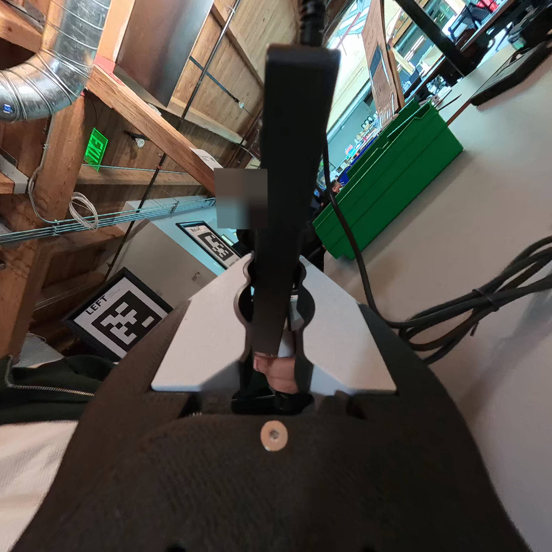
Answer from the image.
depth check: the surface at column 29, row 94 vs the surface at column 505, row 62, which is farther
A. the surface at column 505, row 62 B. the surface at column 29, row 94

B. the surface at column 29, row 94

depth check: the surface at column 279, row 158 vs the surface at column 49, row 64, which is farther
A. the surface at column 49, row 64 B. the surface at column 279, row 158

A. the surface at column 49, row 64

depth check: the surface at column 548, row 125 vs the surface at column 313, row 96, which is farther
A. the surface at column 313, row 96 B. the surface at column 548, row 125

B. the surface at column 548, row 125

